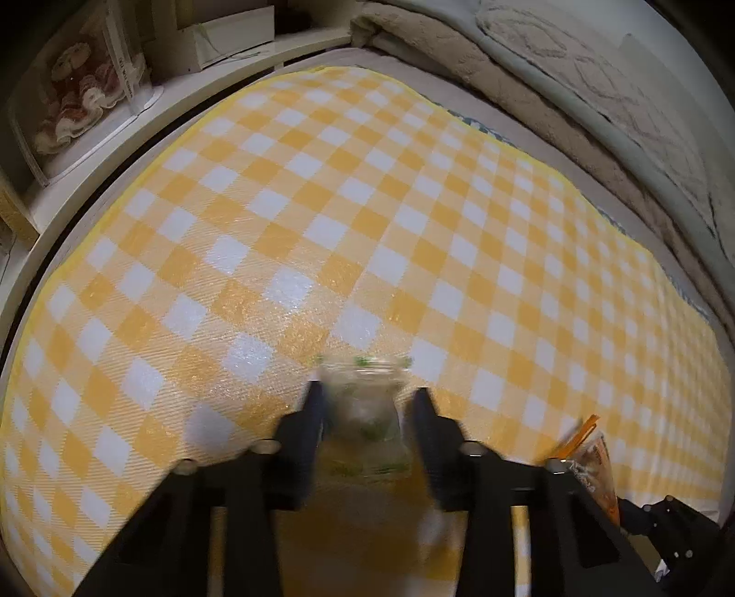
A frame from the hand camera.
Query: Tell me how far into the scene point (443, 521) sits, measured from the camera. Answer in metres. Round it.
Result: Its depth is about 0.11 metres.
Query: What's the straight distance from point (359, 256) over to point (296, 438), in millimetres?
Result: About 93 millimetres.
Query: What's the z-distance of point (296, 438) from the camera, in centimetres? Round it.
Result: Estimated at 8 centimetres.
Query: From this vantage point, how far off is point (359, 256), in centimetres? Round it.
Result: Approximately 14 centimetres.
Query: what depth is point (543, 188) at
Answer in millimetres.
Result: Its depth is about 209 millimetres.
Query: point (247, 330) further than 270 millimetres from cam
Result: no
